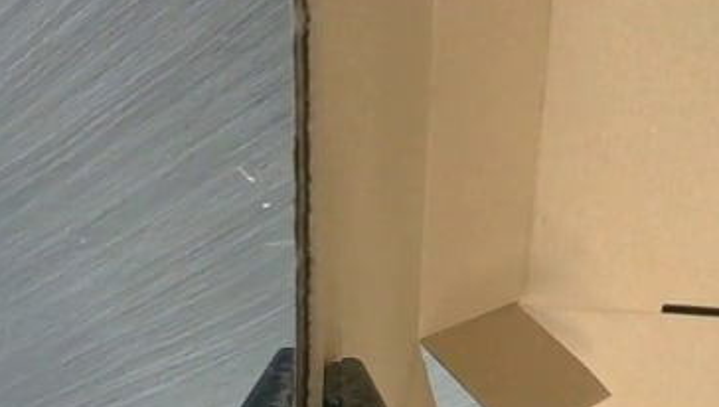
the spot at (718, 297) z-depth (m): 0.36
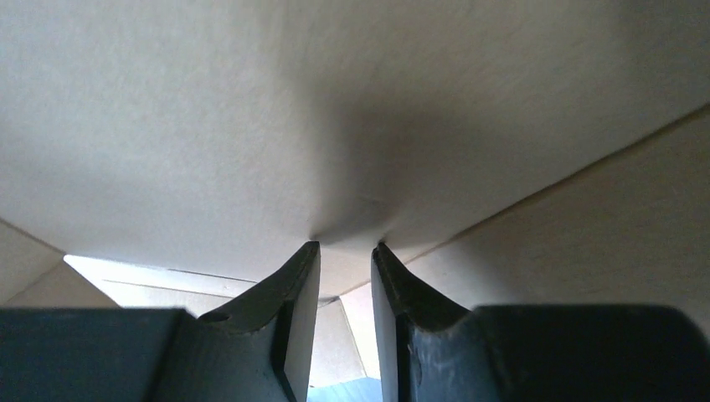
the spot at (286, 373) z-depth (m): 0.07
